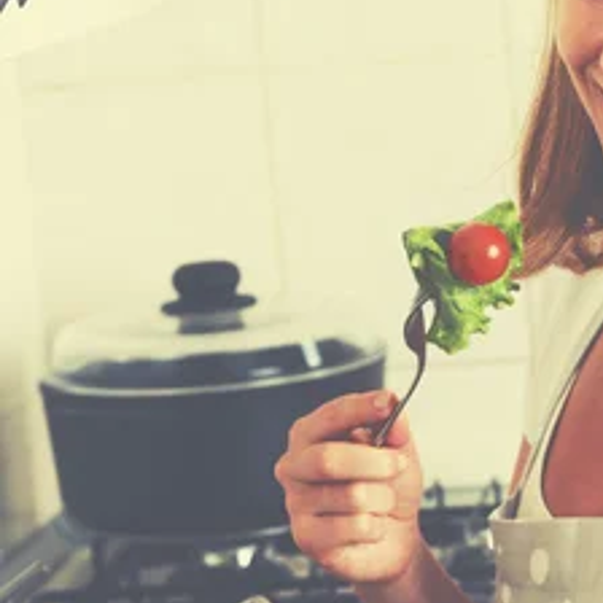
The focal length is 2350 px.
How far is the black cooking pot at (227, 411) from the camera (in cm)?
206.6
